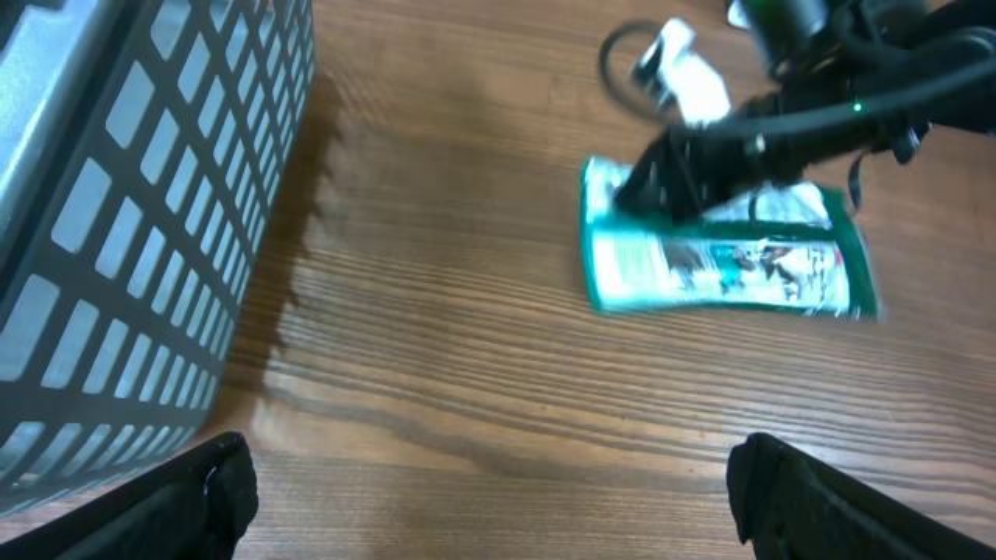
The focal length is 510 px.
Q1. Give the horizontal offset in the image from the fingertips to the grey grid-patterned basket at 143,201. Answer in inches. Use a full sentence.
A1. In the left-right direction, the grey grid-patterned basket at 143,201 is displaced from the claw by 5.3 in to the left.

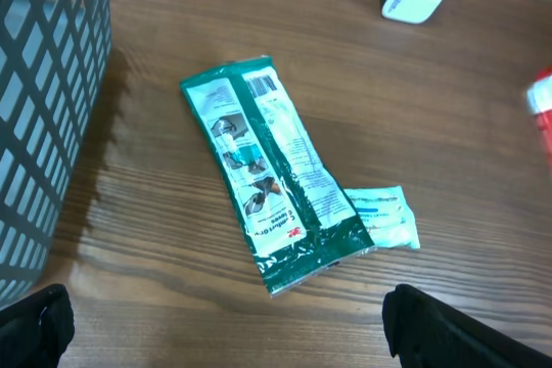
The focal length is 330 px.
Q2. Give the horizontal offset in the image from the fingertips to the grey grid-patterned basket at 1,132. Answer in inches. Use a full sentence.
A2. In the left-right direction, the grey grid-patterned basket at 1,132 is displaced from the claw by 5.4 in to the left.

